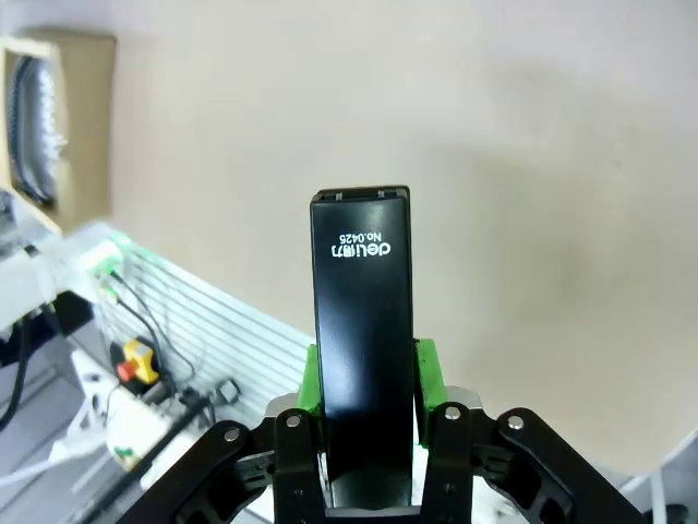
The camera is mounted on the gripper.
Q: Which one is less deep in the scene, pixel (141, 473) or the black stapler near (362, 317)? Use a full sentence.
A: Comparing pixel (141, 473) and the black stapler near (362, 317), the smaller distance from the camera belongs to the black stapler near (362, 317).
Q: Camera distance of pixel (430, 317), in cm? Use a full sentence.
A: From the lens, pixel (430, 317) is about 34.0 centimetres away.
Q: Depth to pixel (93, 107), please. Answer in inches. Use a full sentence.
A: The range from the camera to pixel (93, 107) is 14.2 inches.
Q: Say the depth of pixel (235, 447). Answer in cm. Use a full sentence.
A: Looking through the camera, pixel (235, 447) is about 9.8 centimetres away.
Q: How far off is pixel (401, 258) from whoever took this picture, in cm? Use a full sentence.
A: In camera coordinates, pixel (401, 258) has a depth of 10.9 centimetres.
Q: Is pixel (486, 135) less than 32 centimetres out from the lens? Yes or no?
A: Yes.
